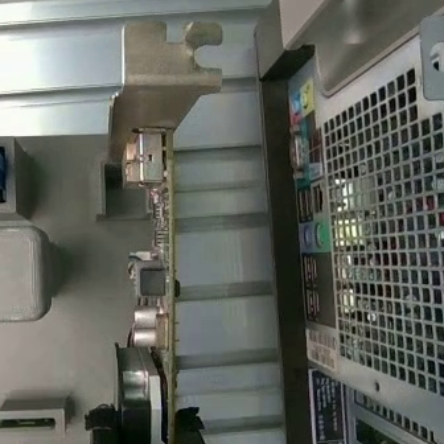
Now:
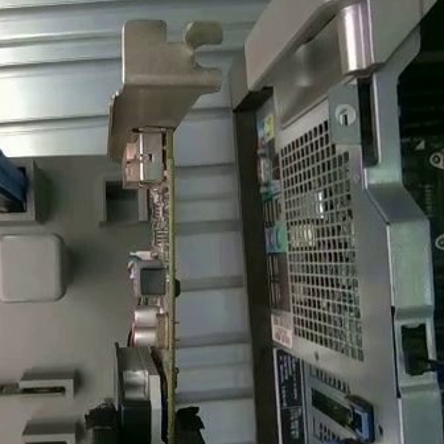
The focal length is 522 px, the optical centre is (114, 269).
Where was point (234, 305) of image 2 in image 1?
[259, 317]
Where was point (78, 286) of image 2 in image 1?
[72, 292]
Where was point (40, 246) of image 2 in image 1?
[13, 244]
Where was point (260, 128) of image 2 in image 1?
[294, 101]
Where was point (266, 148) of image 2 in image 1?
[302, 125]
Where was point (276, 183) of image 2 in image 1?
[316, 166]
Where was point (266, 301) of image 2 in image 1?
[300, 313]
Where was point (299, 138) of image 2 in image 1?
[353, 105]
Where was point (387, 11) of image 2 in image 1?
out of view
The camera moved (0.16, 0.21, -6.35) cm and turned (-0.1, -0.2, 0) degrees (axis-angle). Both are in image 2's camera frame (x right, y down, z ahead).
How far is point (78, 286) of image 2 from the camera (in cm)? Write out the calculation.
In image 1: (72, 292)
Lens distortion: small
Corrected for the turn = (72, 292) rotated by (0.1, 0.2, 0) degrees = (74, 291)
Parallax in y = 291 - 286 = 5 px, too small to triangulate
Depth ~ 36.2 cm
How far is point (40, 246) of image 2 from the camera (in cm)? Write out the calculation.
In image 1: (13, 244)
Lens distortion: small
Corrected for the turn = (13, 244) rotated by (0.1, 0.2, 0) degrees = (15, 243)
Parallax in x = 15 - 40 = -25 px
Pixels from centre = 15 - 114 = -99 px
Depth = (focal length * move right - pixels from centre * move ahead) / parallax = (522 * 0.16 - (-99) * (-6.35)) / (-25) = (83.52 - 628.65) / (-25) = -545.13 / (-25) = 21.8 cm
